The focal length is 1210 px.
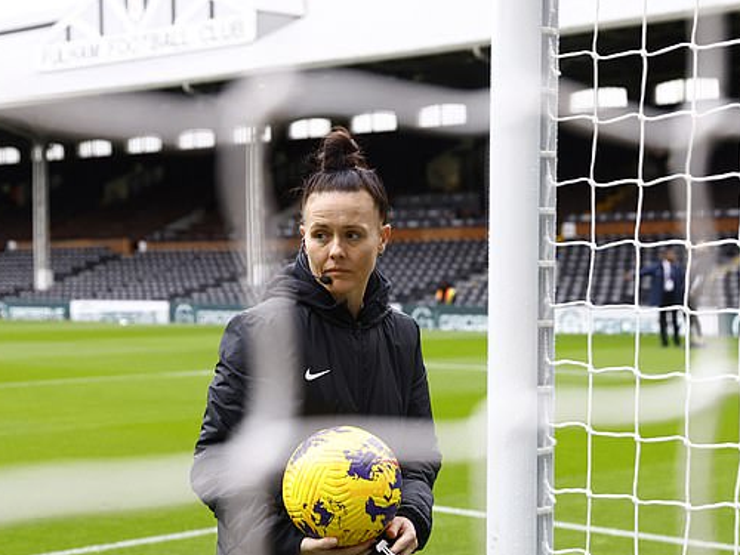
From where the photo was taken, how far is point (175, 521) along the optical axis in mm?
5877

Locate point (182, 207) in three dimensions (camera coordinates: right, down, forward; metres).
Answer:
(-0.58, -0.21, 3.70)

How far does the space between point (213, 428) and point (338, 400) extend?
24 cm

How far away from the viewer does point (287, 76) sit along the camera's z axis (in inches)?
55.3

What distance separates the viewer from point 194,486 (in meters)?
2.23

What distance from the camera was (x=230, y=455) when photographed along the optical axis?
2.22 m

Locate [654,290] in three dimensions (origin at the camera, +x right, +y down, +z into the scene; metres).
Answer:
(3.85, 0.18, 16.44)

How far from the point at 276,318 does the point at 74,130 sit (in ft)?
3.09

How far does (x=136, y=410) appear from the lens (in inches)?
394

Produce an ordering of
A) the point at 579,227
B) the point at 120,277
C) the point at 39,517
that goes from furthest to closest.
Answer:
the point at 579,227 > the point at 120,277 > the point at 39,517

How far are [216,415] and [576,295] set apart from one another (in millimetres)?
19388

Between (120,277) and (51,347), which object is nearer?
(120,277)

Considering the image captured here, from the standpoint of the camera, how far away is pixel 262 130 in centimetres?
153

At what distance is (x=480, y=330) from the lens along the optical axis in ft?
70.5

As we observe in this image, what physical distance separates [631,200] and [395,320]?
85.7 ft

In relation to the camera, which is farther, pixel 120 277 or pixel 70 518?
pixel 120 277

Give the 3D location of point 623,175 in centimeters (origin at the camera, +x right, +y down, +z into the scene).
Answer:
(513, -206, 2462)

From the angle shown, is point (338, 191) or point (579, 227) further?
point (579, 227)

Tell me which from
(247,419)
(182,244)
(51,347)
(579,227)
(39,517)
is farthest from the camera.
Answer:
(579,227)

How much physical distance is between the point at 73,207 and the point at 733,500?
411 cm

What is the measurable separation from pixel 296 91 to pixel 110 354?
15.6 metres

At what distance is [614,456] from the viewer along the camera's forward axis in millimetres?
7600

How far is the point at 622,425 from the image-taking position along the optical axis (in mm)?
9489
